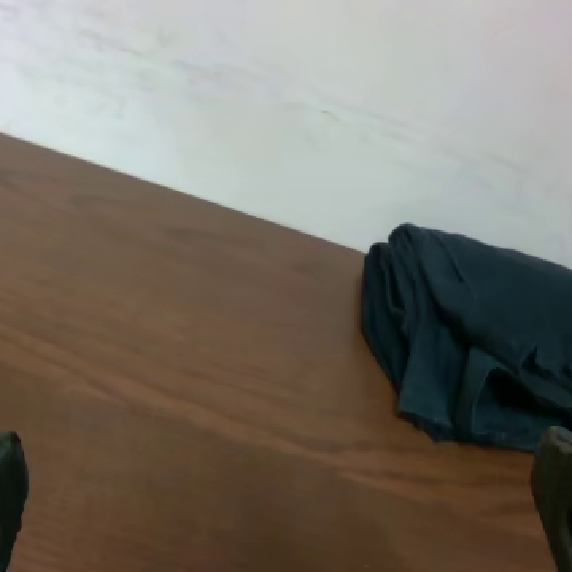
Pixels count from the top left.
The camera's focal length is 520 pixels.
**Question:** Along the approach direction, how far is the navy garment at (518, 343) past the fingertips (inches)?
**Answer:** Looks like 9.8 inches.

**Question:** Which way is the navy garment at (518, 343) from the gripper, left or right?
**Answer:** The navy garment at (518, 343)? right.

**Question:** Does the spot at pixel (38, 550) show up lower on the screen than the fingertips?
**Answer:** Yes.

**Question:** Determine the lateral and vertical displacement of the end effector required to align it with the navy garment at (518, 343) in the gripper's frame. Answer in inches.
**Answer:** Move 6.8 inches right and 4.8 inches down.

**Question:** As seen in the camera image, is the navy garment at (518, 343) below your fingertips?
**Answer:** No.

